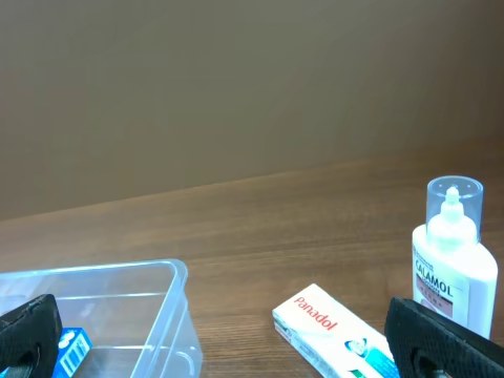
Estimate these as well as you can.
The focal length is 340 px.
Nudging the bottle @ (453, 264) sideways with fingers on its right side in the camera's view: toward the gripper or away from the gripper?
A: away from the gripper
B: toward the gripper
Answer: B
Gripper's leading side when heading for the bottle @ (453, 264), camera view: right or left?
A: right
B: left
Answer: A
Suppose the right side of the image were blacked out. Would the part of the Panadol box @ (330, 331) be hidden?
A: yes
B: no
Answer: A
